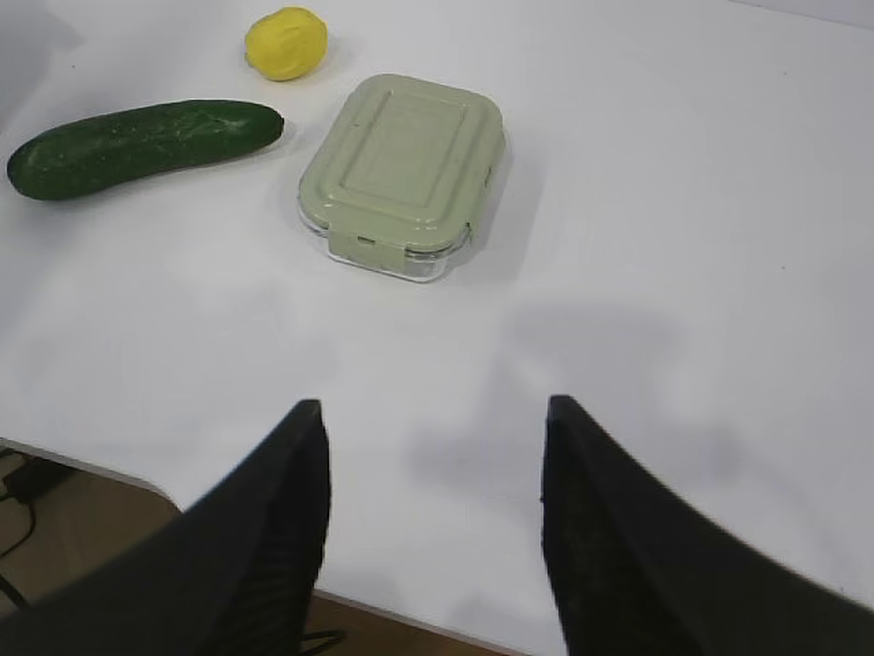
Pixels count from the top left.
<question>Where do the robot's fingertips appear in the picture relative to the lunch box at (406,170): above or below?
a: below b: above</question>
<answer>a</answer>
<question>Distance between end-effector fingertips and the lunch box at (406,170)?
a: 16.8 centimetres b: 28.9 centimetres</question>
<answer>b</answer>
